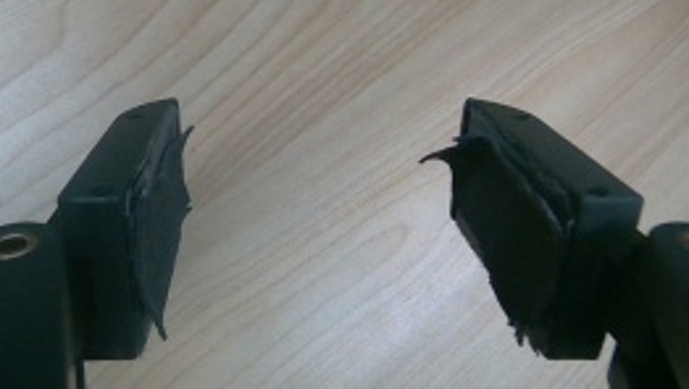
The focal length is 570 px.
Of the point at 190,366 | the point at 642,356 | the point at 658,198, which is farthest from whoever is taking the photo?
the point at 658,198

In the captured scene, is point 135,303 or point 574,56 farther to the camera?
point 574,56

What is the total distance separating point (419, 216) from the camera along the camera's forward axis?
206mm

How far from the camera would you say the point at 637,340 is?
79 millimetres

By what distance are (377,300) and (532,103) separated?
0.327 ft

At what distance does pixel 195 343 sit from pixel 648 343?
132mm

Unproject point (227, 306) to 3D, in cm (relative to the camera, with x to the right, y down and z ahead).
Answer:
(-3.7, 3.5, 18.0)

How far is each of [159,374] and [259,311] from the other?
0.04m

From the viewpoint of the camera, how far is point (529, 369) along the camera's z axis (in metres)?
0.21

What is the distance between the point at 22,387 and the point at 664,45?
0.27 m

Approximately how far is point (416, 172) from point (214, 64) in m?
0.08

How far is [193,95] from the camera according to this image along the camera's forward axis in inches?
7.45

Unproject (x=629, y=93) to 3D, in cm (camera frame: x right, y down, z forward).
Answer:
(11.5, -4.2, 24.4)

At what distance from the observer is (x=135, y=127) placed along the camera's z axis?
0.313ft

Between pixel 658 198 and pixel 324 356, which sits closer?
pixel 324 356

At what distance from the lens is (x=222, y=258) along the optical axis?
182 millimetres

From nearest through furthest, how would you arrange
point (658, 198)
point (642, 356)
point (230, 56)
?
point (642, 356), point (230, 56), point (658, 198)

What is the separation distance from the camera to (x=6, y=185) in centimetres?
16.6

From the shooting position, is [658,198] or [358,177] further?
[658,198]

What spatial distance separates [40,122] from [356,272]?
11.4 cm

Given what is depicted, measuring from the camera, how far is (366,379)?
0.622ft

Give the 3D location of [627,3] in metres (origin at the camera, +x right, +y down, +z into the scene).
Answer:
(0.120, -0.082, 0.253)

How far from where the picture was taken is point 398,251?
20.1 cm
